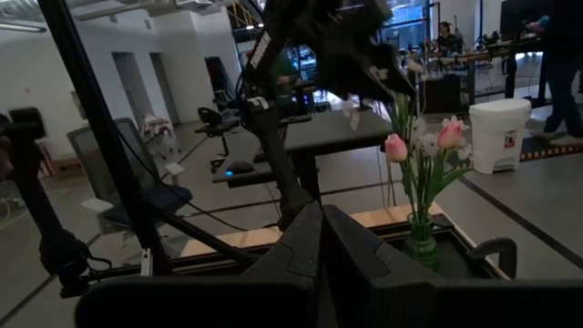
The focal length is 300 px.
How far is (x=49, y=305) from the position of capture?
211.6cm

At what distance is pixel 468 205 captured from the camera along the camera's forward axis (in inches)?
92.84

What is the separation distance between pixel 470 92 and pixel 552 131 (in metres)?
1.309

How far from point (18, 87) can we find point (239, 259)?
17.875 ft

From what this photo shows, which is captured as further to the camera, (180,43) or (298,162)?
(180,43)

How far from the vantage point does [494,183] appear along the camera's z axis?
101.73 inches

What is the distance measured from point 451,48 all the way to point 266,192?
368.9 cm

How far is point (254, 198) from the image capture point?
3.158 metres

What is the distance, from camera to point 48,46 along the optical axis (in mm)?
4282

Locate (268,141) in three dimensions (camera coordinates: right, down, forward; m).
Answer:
(-0.059, -0.055, 0.681)

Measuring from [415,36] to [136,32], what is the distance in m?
4.809

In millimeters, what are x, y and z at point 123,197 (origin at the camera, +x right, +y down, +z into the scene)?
(-386, 71, 666)

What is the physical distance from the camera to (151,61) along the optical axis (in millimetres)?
5428

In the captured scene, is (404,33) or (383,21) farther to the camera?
(404,33)

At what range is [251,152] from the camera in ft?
4.652

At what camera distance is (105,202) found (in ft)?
5.948

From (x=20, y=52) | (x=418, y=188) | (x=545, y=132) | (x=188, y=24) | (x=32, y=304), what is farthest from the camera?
(x=188, y=24)

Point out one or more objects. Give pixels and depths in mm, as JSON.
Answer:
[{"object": "white bin", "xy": [500, 132], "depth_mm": 2568}, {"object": "green vase", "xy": [421, 239], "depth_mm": 599}]
